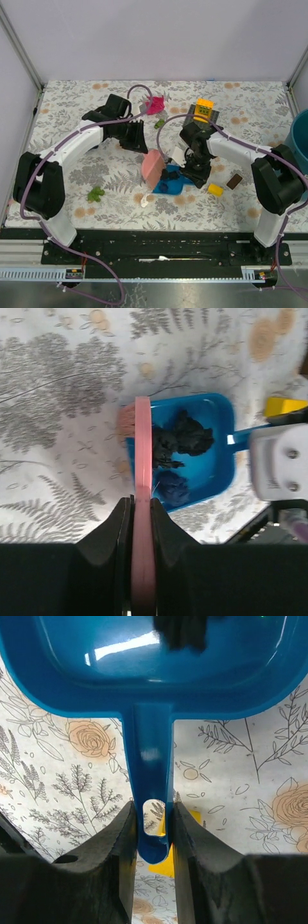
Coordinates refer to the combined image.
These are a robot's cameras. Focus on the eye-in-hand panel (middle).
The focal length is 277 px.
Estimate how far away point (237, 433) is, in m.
0.29
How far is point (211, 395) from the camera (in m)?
0.27
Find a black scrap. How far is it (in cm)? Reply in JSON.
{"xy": [181, 436], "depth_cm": 26.9}
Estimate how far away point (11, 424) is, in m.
0.21
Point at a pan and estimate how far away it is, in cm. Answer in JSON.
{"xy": [209, 417], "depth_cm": 30.0}
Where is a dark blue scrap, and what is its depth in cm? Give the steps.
Pixel: (170, 488)
Edge pixels: (172, 471), (172, 505)
Size in pixels = 505 - 471 = 34 px
Physical size ≈ 3.5 cm
Depth = focal length * physical size / size in pixels = 277 * 3.5 / 34 = 28.5 cm
